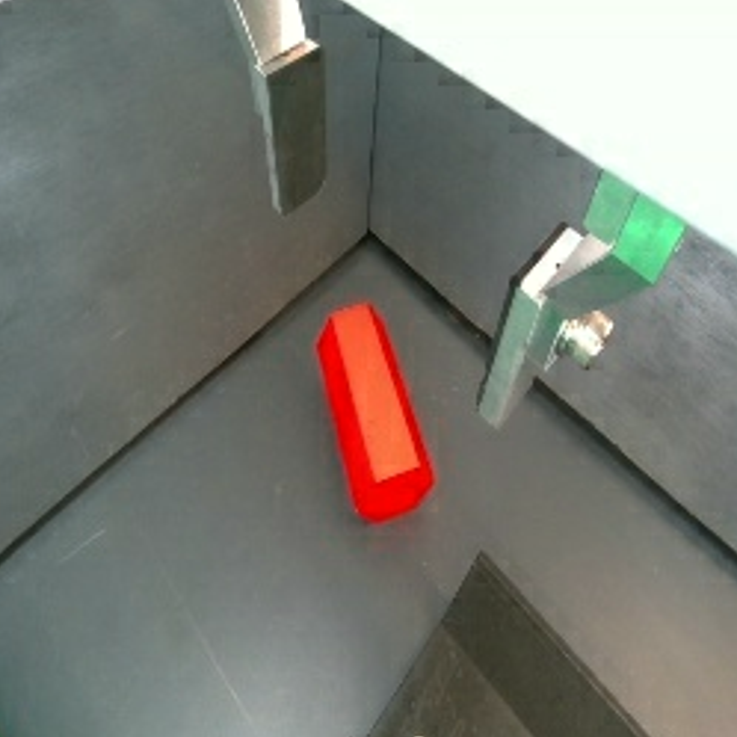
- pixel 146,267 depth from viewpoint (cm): 31.3
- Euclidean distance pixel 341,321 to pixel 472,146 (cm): 15.3
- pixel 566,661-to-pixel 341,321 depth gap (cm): 8.7
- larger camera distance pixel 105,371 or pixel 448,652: pixel 105,371
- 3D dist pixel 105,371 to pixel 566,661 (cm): 30.2
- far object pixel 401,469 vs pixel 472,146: pixel 472,146
